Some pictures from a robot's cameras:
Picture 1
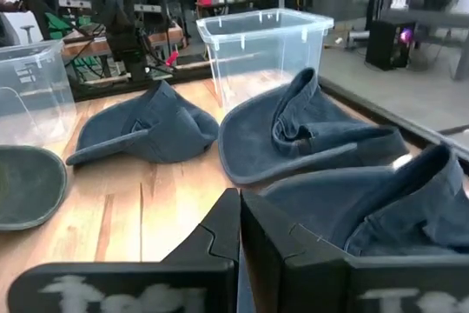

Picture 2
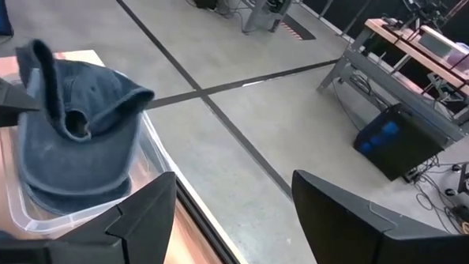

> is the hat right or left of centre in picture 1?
left
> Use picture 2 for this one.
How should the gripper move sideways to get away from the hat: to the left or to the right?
right
